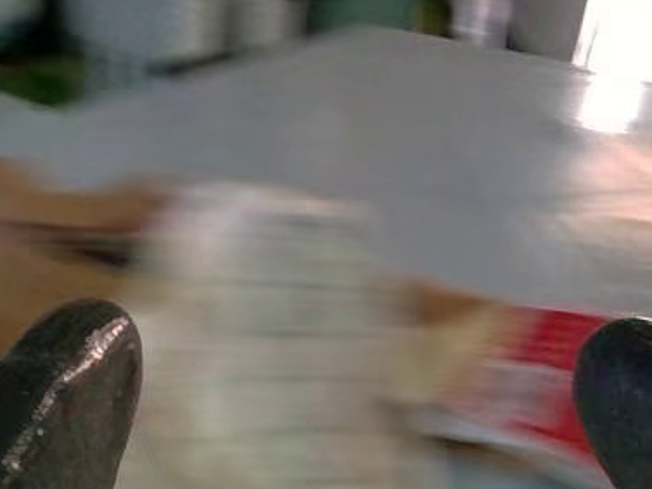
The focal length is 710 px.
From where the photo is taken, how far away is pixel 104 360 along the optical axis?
8.6cm

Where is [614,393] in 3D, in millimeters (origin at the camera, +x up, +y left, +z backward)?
(-20, -39, -94)

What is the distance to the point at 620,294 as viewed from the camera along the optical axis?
33.1 cm

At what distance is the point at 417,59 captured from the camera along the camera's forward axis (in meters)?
0.843

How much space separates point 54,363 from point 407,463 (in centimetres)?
15.3

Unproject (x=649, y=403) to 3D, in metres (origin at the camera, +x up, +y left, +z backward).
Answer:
(-0.020, -0.040, -0.086)

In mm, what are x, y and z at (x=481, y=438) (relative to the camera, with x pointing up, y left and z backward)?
(-62, -50, -223)

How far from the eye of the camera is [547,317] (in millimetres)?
277

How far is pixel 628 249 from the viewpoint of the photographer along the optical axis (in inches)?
14.92

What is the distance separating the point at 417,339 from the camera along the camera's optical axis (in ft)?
0.849

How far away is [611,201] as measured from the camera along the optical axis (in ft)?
1.444

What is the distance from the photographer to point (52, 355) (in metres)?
0.080

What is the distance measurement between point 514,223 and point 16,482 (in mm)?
360

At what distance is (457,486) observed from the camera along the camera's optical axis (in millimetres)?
207
